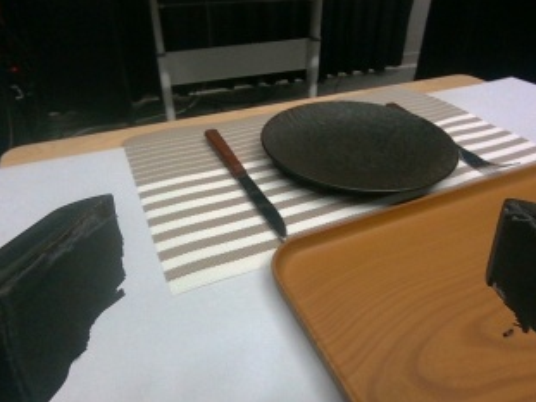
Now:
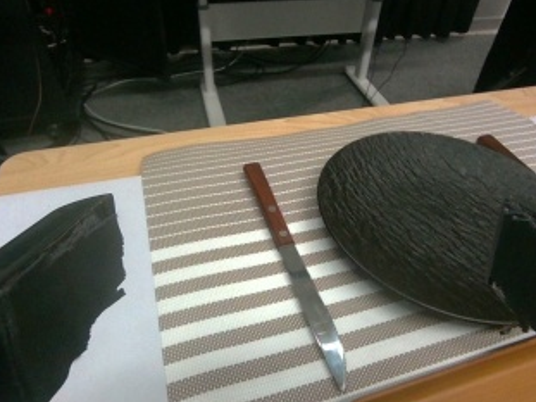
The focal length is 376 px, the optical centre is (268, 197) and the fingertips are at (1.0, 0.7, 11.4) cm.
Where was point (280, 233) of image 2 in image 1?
[235, 166]
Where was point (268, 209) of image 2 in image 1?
[225, 154]
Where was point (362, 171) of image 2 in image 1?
[295, 127]
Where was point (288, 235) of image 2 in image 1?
[241, 167]
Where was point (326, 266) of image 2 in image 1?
[272, 183]
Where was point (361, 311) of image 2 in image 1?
[299, 204]
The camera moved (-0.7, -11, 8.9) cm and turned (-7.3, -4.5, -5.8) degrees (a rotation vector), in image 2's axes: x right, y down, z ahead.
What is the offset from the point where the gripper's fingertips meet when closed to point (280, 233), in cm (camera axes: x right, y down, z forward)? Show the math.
Match in image 1: (235, 166)
Lens distortion: small
With the camera's turn undone = (235, 166) rotated by (7.3, 4.5, 5.8) degrees = (270, 115)
Shift in y = 115 - 233 = -118 px
Pixels from centre = 115 - 197 = -82 px
Depth = (focal length · move down - pixels from centre · move ahead) / shift = (376 · (-11) - (-82) · 8.9) / (-118) = (-4136 - (-729.8)) / (-118) = -3406.2 / (-118) = 28.9 cm
Right of the camera = (x - centre x) · depth / focal length = (280 - 268) · 28.9 / 376 = 0.9 cm
Down from the camera = (y - centre y) · depth / focal length = (233 - 197) · 28.9 / 376 = 2.8 cm
From the fingertips = (right, down, depth) - fingertips = (0.9, 2.8, 28.9) - (1.0, 0.7, 11.4) = (-0.1, 2.1, 17.5) cm
Would the fingertips close on that exact spot? no
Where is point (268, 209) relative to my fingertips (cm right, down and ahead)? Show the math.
Match in image 1: (225, 154)
Lens distortion: small
With the camera's turn undone = (225, 154) rotated by (7.3, 4.5, 5.8) degrees = (261, 102)
Shift in y = 102 - 209 = -107 px
Pixels from centre = 102 - 197 = -95 px
Depth = (focal length · move down - pixels from centre · move ahead) / shift = (376 · (-11) - (-95) · 8.9) / (-107) = (-4136 - (-845.5)) / (-107) = -3290.5 / (-107) = 30.8 cm
Right of the camera = (x - centre x) · depth / focal length = (268 - 268) · 30.8 / 376 = 0.0 cm
Down from the camera = (y - centre y) · depth / focal length = (209 - 197) · 30.8 / 376 = 1.0 cm
From the fingertips = (right, down, depth) - fingertips = (0.0, 1.0, 30.8) - (1.0, 0.7, 11.4) = (-1.0, 0.3, 19.4) cm
Would the fingertips close on that exact spot? no
